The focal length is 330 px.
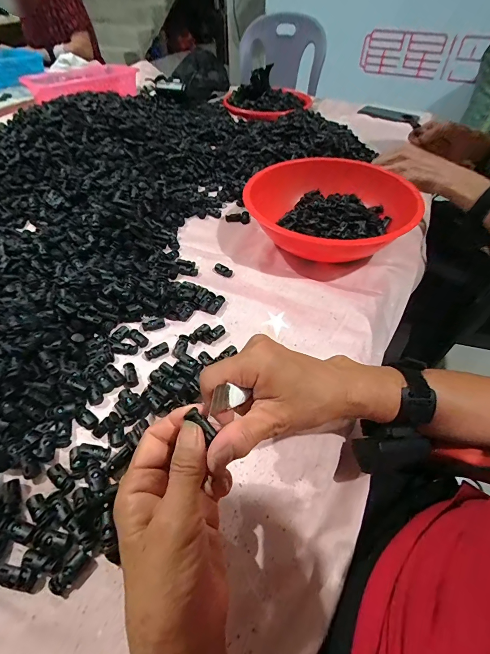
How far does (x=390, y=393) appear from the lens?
0.271 meters

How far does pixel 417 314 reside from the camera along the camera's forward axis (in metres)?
0.602

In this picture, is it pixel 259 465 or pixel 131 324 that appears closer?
pixel 259 465

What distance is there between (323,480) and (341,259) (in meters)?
0.281

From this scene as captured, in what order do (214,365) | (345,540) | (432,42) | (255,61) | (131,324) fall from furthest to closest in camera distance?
(432,42) → (255,61) → (131,324) → (345,540) → (214,365)

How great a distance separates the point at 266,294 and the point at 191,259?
133mm

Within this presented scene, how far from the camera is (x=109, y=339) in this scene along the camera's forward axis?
38.8cm

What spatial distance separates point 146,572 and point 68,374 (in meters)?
0.227

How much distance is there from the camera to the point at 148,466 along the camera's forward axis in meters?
0.217

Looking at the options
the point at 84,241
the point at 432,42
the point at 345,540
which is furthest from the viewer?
the point at 432,42

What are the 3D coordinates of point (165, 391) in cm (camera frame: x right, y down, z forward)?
(-8.3, 6.7, 33.7)

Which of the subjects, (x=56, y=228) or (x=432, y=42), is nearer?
(x=56, y=228)

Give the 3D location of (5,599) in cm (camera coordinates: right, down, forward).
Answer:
(-17.4, 19.7, 23.6)

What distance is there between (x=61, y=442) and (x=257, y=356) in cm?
21.2

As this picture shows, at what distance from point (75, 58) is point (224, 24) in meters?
1.617

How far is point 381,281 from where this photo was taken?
0.468 metres

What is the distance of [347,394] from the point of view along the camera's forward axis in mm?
258

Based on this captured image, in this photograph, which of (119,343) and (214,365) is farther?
(119,343)

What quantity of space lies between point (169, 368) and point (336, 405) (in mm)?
187

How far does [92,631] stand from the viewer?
0.227m

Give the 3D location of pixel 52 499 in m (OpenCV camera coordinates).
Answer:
(-0.162, 0.146, 0.274)

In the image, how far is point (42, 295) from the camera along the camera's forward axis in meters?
0.391

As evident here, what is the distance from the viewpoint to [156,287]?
0.421m
